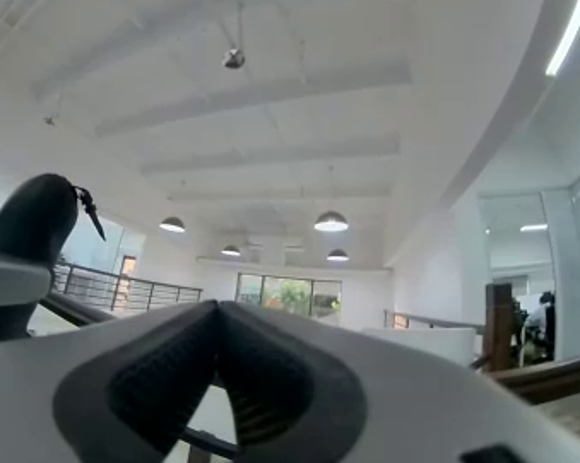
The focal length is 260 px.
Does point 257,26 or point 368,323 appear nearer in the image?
point 257,26

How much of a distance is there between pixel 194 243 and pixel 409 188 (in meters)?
5.708

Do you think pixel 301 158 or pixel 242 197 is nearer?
pixel 301 158

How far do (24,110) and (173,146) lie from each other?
305.1 cm

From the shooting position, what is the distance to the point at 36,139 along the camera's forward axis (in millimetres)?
3108

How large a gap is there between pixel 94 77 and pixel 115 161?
8.537 ft

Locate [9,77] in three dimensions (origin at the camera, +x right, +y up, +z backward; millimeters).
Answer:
(-4602, 2383, -2119)

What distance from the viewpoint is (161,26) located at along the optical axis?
6.532 feet

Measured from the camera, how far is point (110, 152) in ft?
15.294

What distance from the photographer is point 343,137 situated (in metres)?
4.195

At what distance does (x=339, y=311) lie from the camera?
728.9 centimetres

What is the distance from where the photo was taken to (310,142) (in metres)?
4.376

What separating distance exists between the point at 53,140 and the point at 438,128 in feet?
20.451

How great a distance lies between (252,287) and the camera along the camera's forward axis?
752.0 cm

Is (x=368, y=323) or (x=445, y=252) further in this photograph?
(x=368, y=323)

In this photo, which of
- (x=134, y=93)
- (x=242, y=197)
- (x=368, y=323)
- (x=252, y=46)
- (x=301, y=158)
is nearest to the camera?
(x=252, y=46)

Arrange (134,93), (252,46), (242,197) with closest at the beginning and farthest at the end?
(252,46)
(134,93)
(242,197)

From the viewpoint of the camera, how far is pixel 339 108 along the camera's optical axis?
350.0cm

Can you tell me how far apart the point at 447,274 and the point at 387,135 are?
230.5 cm

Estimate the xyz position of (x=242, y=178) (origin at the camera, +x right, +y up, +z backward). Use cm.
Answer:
(-104.0, 116.2, -553.8)

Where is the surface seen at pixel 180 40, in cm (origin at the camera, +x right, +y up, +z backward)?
(-120.2, 223.3, -226.5)

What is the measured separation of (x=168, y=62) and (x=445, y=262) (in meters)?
4.450

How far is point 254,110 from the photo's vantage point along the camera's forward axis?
356.3 centimetres
